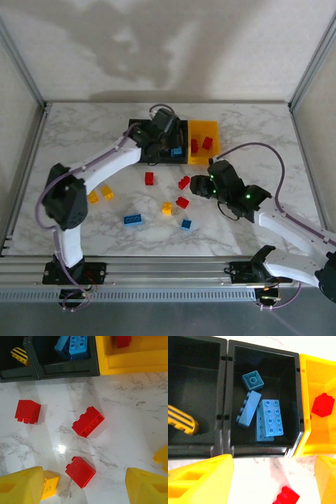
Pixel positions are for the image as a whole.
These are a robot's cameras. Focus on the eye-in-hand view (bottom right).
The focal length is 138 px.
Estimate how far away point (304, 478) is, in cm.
27.8
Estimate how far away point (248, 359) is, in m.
0.241
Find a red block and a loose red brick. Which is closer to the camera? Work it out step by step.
Red block: at (323, 404), depth ≈ 29.1 cm
Loose red brick: at (286, 496), depth ≈ 23.3 cm
Comparison: 23.3 < 29.1
Closer: loose red brick
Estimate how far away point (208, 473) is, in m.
0.066
